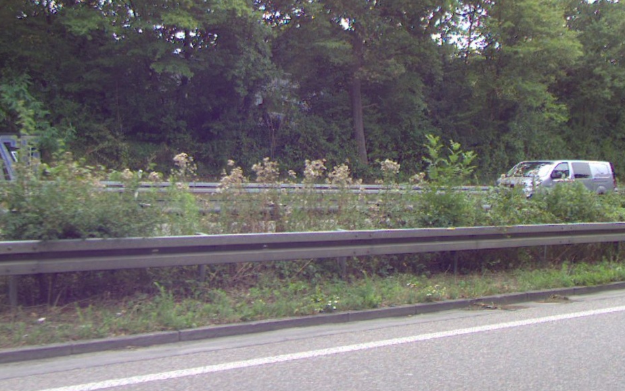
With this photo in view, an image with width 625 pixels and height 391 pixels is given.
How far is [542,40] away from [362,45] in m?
8.84

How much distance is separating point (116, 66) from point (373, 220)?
18.3 m

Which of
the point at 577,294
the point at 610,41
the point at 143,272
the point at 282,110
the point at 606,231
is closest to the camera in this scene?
the point at 143,272

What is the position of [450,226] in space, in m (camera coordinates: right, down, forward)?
(1.85, 0.39, 9.27)

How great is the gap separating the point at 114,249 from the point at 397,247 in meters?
4.27

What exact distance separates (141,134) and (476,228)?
19.2 m

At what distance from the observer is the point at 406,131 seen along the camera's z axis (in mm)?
33136

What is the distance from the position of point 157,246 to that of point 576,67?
41304mm

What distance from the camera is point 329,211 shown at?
29.1ft

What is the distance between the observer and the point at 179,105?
2554 cm

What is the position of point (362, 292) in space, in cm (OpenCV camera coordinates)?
(55, 104, 764)

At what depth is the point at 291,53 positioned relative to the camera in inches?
1082

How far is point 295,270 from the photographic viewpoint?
312 inches

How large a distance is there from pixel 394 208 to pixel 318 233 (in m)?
1.66

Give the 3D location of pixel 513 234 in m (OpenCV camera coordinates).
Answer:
(2.84, 0.53, 9.93)

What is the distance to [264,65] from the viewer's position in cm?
2553

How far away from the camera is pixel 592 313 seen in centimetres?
753

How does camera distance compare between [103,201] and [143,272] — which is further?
[143,272]

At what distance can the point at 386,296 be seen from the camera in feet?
25.3

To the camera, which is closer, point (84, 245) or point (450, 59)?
point (84, 245)

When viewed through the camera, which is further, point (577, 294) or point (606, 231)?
point (606, 231)

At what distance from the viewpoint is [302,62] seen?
34657mm

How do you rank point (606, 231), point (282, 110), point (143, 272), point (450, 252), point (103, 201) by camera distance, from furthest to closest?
point (282, 110), point (606, 231), point (450, 252), point (143, 272), point (103, 201)
